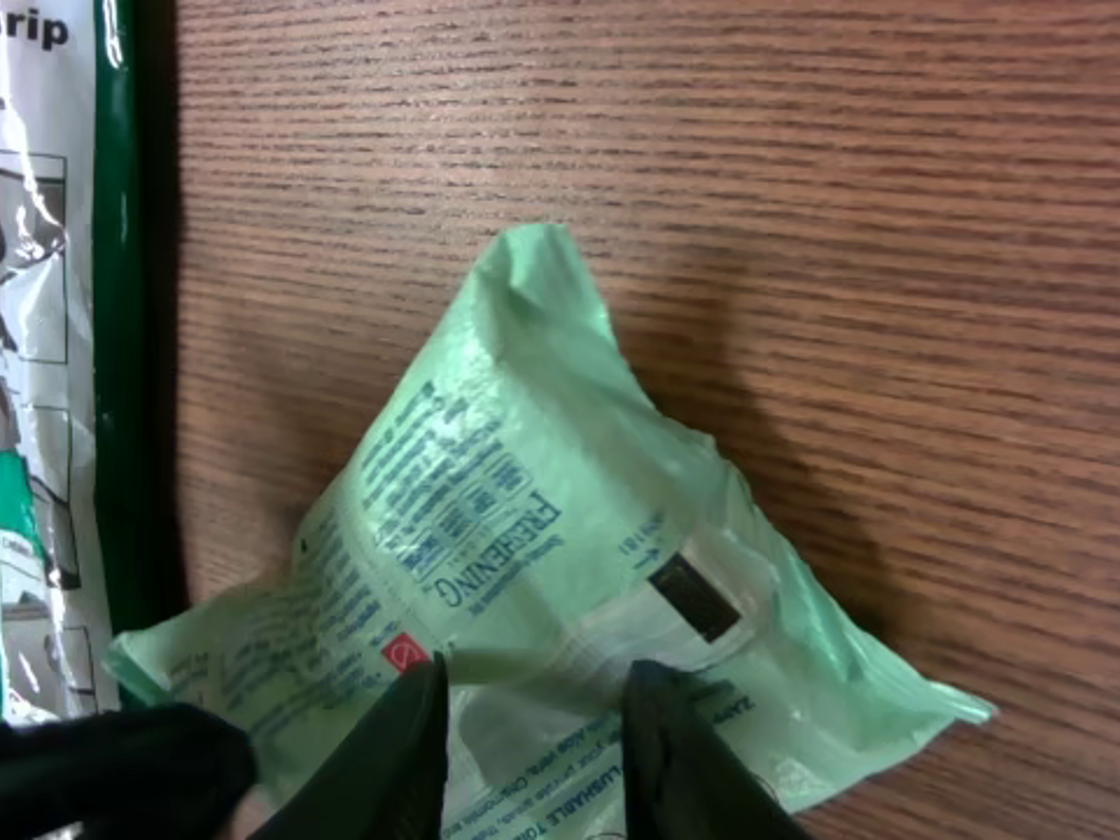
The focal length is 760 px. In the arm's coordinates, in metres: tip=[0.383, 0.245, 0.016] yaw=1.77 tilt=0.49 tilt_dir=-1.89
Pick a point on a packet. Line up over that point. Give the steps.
Packet: pixel (521, 467)
Spot straight below the gripper: (536, 693)
Offset right in the image: about -0.001 m
Offset up in the image: about 0.030 m
Image right, in the arm's axes = (cos(yaw), sin(yaw)) = (cos(1.77), sin(1.77)) = (-0.198, 0.980)
Image up, in the arm's axes = (-sin(yaw), cos(yaw)) = (-0.980, -0.198)
Move = offset right * image right + offset up * image up = -0.001 * (-0.198, 0.980) + 0.030 * (-0.980, -0.198) = (-0.029, -0.007) m
Target = tip + move = (0.383, 0.245) + (-0.029, -0.007) = (0.354, 0.238) m
Distance to move = sqrt((-0.029)^2 + (-0.007)^2) = 0.030 m
Lined up before the move (within 0.02 m)? 0.030 >= 0.02, so no
